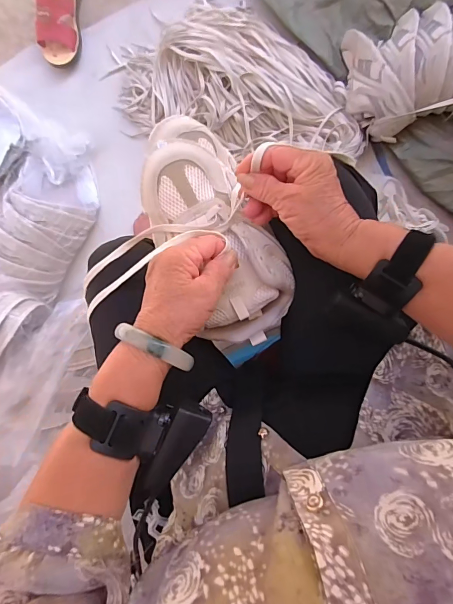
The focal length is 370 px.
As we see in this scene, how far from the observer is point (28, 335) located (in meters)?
0.658

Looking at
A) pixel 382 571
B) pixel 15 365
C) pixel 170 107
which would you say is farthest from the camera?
pixel 170 107

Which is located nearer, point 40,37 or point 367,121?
point 367,121

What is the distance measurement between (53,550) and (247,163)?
0.325 m

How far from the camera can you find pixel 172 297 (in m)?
0.277

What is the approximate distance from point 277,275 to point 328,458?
17.8cm

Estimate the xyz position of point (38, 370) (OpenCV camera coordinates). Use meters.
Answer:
(-0.351, 0.126, 0.681)

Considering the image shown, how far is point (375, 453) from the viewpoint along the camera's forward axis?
229mm

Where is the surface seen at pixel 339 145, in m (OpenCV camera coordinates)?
(0.213, -0.296, 0.708)

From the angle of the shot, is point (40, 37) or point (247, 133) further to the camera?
point (40, 37)

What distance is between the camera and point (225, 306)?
0.369m

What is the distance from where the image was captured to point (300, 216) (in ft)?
1.017

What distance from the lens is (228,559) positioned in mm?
214

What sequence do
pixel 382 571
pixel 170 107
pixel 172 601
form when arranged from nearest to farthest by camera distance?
pixel 382 571 → pixel 172 601 → pixel 170 107

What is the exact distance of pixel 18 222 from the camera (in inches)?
27.19

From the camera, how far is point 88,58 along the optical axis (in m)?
0.827

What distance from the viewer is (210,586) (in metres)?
0.207

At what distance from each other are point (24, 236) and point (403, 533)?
0.738 m

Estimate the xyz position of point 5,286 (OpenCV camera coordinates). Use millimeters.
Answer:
(-428, -30, 703)

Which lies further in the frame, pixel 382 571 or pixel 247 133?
pixel 247 133

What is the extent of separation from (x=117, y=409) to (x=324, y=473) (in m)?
0.142

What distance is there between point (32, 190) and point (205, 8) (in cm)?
51.1

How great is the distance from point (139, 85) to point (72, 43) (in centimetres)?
18.4
